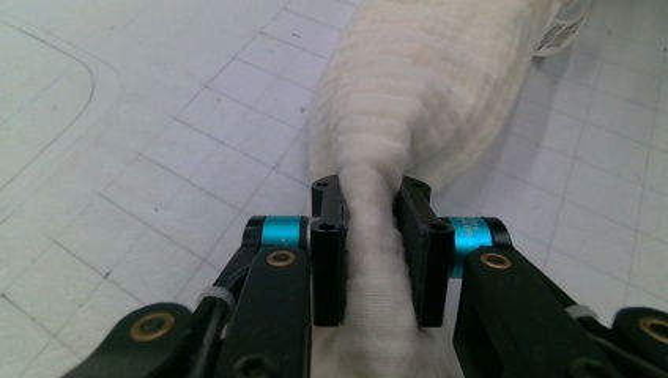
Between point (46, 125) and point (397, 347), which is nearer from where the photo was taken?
point (397, 347)

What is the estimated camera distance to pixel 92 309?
0.338ft

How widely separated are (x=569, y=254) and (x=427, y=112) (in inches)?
2.70

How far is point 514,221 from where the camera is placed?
11.6 centimetres

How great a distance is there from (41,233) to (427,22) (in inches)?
5.75

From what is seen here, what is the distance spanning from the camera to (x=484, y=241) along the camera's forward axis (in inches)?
2.92

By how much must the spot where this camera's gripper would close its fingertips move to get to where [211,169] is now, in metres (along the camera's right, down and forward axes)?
(-0.055, -0.015, 0.012)

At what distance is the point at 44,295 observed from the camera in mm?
105

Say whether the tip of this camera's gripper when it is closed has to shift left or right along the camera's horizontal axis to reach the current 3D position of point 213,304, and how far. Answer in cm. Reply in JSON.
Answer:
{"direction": "left", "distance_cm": 3.2}

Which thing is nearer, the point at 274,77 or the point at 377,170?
the point at 377,170

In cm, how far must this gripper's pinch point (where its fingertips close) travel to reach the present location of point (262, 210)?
3.5

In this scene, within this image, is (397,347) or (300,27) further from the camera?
(300,27)

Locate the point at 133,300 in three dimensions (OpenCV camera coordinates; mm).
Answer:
(-62, 34, 104)

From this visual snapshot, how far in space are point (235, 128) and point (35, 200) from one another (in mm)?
74

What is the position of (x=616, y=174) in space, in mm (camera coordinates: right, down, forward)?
(105, -5, 125)

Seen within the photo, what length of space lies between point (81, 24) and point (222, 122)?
98mm

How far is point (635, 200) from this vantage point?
12.0 cm

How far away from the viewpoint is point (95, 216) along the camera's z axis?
0.117 metres

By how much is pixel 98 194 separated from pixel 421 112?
0.373ft

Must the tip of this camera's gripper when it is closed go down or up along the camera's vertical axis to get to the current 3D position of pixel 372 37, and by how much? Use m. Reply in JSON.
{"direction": "up", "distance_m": 0.057}

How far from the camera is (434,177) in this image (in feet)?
0.332

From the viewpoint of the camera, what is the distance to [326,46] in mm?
157

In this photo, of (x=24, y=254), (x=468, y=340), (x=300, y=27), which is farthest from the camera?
(x=300, y=27)

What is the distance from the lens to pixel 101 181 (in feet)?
0.405

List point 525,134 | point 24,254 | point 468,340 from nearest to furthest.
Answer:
1. point 468,340
2. point 24,254
3. point 525,134

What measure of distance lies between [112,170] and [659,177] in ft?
0.661

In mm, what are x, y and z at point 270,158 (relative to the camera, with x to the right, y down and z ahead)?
(-24, -11, 128)
